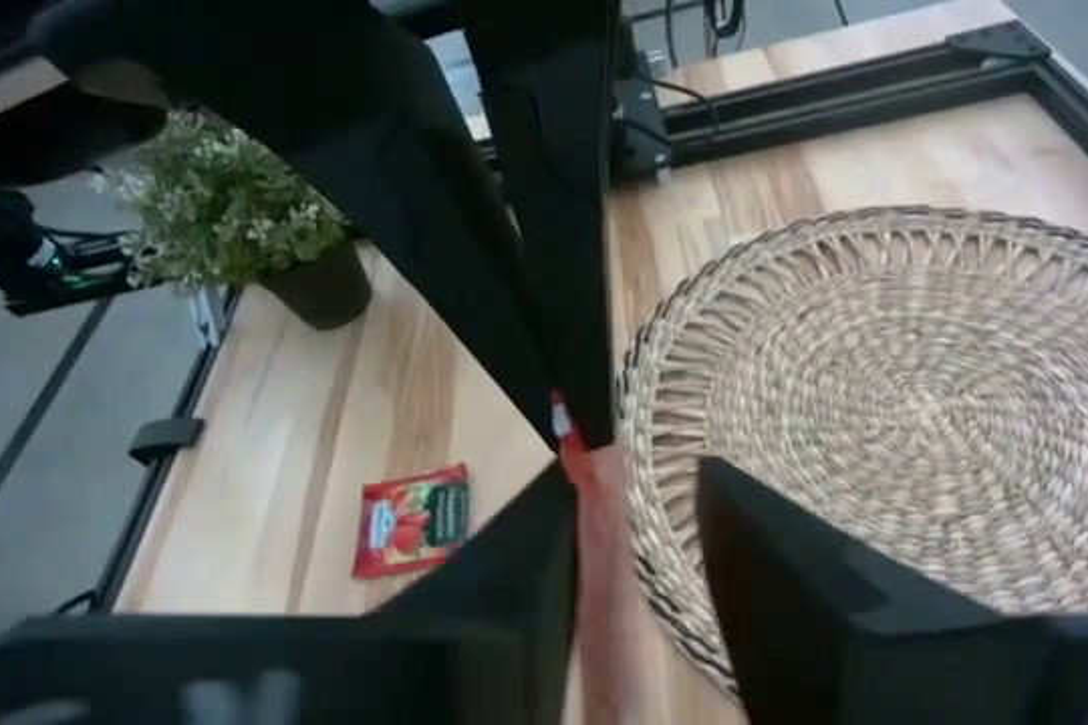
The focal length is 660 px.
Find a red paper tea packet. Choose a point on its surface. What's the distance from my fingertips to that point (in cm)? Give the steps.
Where the fingertips would meet: pixel (635, 480), depth ≈ 10.9 cm
Red paper tea packet: pixel (416, 506), depth ≈ 41.3 cm
Ahead = object depth − fingertip depth = 41.3 − 10.9 = 30.4 cm
Right of the fingertips ≈ -10.9 cm
Down from the fingertips ≈ 6.8 cm
Distance = √(ahead² + right² + down²) = √(30.4² + (-10.9)² + 6.8²) = 33.0 cm
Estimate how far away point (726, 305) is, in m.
0.46
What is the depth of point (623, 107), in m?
0.55
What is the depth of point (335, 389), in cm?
49.8
